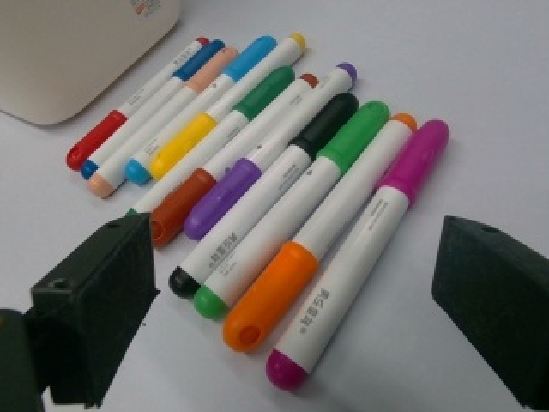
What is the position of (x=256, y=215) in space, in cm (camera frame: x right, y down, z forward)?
(-0.9, 0.4, 17.2)

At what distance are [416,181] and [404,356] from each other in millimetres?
71

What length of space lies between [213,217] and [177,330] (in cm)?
5.3

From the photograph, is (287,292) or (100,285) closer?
(100,285)

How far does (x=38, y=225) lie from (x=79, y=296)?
0.187m

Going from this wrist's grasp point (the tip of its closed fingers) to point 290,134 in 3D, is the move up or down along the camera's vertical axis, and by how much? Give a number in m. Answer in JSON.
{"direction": "up", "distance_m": 0.046}

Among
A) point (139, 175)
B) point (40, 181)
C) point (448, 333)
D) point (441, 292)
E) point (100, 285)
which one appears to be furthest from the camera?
point (40, 181)

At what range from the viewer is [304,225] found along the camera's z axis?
0.162 m

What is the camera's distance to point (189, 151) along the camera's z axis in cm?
20.5

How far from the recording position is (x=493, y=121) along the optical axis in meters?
0.185

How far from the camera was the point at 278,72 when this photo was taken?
0.225 meters

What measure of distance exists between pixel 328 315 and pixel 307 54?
182 mm

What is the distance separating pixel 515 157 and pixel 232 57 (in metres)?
0.176

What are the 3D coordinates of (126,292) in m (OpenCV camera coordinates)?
(-0.033, 0.019, 0.080)

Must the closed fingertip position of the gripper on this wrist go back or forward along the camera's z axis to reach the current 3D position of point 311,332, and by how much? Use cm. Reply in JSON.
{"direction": "forward", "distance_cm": 2.2}

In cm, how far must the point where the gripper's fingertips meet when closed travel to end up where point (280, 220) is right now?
5.2

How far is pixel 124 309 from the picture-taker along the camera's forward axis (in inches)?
3.10

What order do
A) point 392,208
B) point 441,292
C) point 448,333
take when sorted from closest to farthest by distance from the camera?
point 441,292 < point 448,333 < point 392,208

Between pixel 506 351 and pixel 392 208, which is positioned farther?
pixel 392 208

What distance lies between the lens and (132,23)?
0.274 m

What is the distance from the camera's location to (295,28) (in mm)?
273

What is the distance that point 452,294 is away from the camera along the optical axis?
94 mm

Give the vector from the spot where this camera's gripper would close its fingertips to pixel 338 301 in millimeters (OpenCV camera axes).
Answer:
(21, 27, 28)

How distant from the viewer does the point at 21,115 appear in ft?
0.857

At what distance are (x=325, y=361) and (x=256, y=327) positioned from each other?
0.093ft

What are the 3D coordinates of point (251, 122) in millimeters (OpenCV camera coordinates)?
(-13, -46, 207)

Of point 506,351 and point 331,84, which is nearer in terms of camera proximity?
point 506,351
